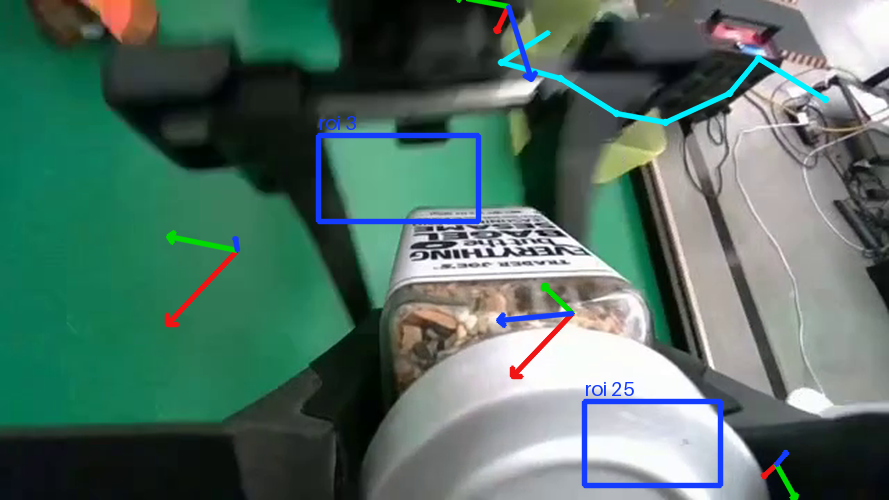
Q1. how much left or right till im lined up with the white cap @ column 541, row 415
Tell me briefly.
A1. Roughly 0.1 cm right for the white cap @ column 541, row 415.

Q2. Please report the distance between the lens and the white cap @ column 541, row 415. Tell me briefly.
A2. Close to 5.7 cm.

